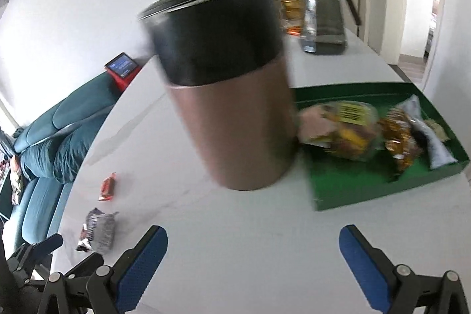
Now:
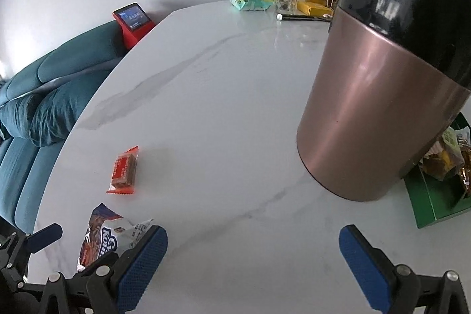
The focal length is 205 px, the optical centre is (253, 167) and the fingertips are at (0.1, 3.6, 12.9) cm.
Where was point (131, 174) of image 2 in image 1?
[111, 189]
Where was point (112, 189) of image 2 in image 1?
[101, 199]
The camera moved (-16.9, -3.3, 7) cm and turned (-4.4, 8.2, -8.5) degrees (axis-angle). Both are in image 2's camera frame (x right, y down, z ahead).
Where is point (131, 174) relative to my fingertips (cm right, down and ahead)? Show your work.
Match in image 1: (111, 189)
Lens distortion: too large to triangulate
Depth ≈ 20.5 cm
Right of the camera ≈ -14.0 cm
Down from the camera ≈ 0.8 cm
From the fingertips = (right, down, depth) − fingertips = (-14.0, 0.8, 20.5) − (0.1, 3.6, 12.9) = (-14.1, -2.8, 7.6) cm
Is that point where the fingertips would close? no
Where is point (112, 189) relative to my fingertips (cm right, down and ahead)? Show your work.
Match in image 1: (101, 199)
Lens distortion: too large to triangulate
Depth ≈ 19.4 cm
Right of the camera ≈ -16.2 cm
Down from the camera ≈ 2.6 cm
From the fingertips = (right, down, depth) − fingertips = (-16.2, 2.6, 19.4) − (0.1, 3.6, 12.9) = (-16.3, -1.0, 6.5) cm
Is that point where the fingertips would close? no
